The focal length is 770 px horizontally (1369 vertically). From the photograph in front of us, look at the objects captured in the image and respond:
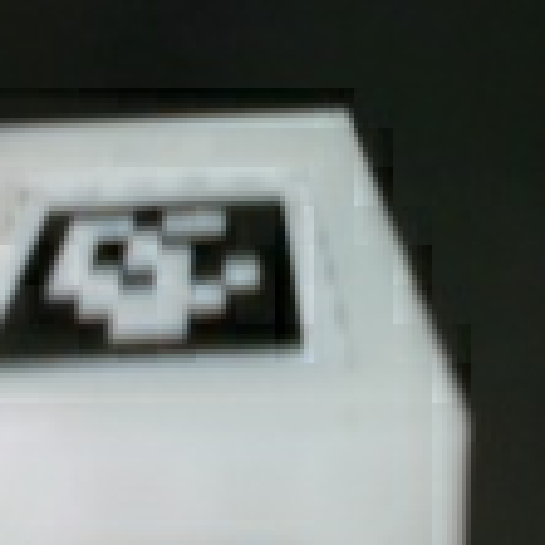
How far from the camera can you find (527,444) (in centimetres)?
14.5

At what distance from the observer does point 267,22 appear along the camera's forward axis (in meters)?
0.127

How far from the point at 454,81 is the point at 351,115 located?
0.018 metres

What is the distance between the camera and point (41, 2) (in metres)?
0.124

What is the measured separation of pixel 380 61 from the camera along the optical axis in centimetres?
13.0

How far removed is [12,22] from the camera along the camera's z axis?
124mm

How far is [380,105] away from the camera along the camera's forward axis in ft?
0.429

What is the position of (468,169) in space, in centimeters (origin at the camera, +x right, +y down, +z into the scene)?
(3.4, -1.0, 13.4)

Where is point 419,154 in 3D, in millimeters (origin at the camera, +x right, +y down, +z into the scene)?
(25, -11, 133)

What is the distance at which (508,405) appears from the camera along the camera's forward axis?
0.143 metres

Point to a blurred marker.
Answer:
(154, 287)

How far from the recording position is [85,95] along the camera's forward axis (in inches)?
5.03

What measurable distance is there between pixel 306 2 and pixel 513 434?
59 millimetres
